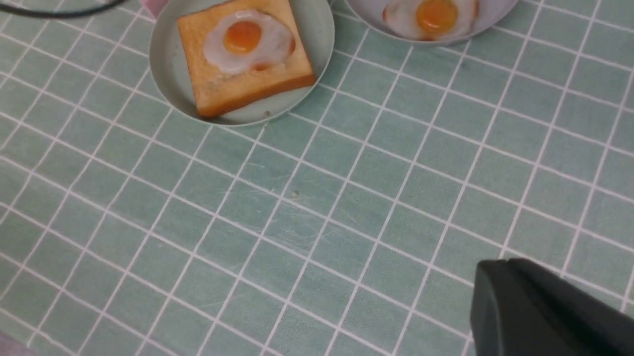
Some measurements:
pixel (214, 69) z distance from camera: 434mm.
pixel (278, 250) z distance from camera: 396mm.
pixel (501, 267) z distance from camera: 103mm.
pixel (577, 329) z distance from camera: 85mm.
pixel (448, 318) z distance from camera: 363mm.
